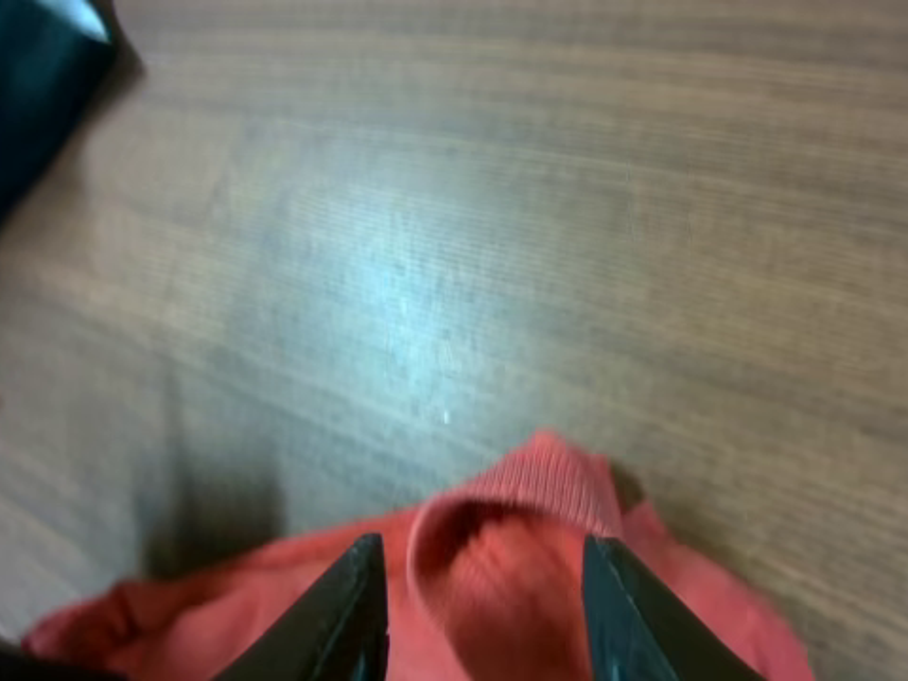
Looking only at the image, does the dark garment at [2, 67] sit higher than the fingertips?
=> yes
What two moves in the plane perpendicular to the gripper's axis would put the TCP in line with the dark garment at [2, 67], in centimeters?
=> 23.0 centimeters to the left, 6.9 centimeters up
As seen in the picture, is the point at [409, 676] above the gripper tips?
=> no
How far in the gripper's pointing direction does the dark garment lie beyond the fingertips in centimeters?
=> 23.2 centimeters
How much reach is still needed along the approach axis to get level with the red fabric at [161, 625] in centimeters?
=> 6.4 centimeters
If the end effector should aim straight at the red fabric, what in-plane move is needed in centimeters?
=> 10.7 centimeters to the left, 9.0 centimeters down
